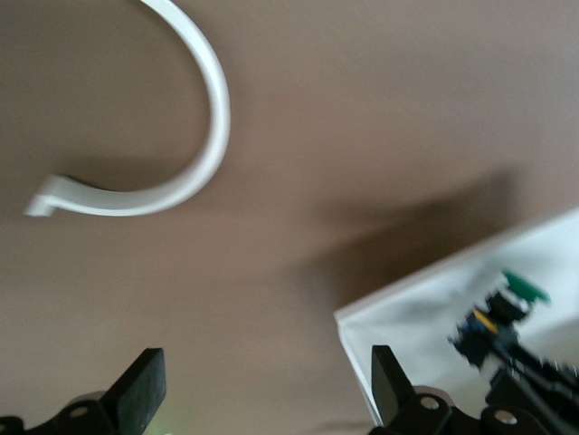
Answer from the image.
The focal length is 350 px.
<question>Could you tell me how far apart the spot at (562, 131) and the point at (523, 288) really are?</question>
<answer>Approx. 164mm.</answer>
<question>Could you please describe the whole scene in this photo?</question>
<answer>A plain brownish surface fills most of the view, with a curved white strip at the upper left and part of a white, straight-edged object at the lower right. A dark item with green and yellow parts appears in front of or on the white object. Black gripper fingers reach in from the bottom edge.</answer>
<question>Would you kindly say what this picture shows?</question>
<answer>It shows a close view from a gripper's camera of a brownish surface with a curved white piece, part of a white object with a straight edge, and a dark item with green and yellow parts.</answer>
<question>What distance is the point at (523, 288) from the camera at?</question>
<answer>Approx. 296mm.</answer>
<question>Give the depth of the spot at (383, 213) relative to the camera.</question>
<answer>Approx. 349mm.</answer>
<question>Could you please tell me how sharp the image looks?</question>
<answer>Rather blurry, with visible motion blur.</answer>
